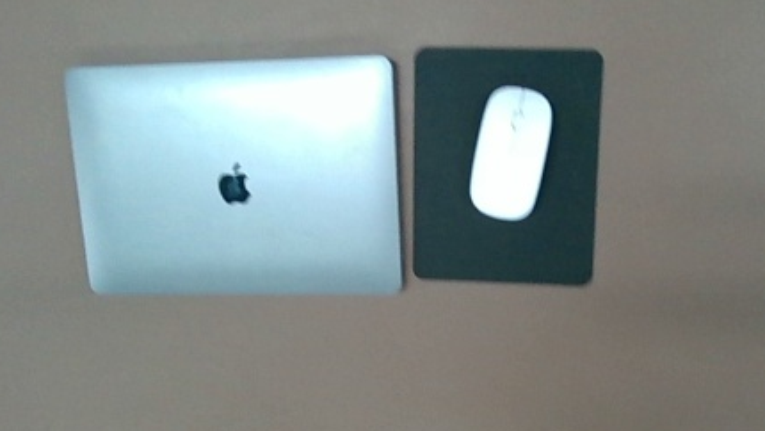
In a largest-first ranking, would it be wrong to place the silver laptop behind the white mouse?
yes

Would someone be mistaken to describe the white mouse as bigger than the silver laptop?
yes

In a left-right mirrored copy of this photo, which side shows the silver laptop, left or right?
right

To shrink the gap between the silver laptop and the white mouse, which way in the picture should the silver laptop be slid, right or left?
right

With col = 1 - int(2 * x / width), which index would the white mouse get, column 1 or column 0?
column 0

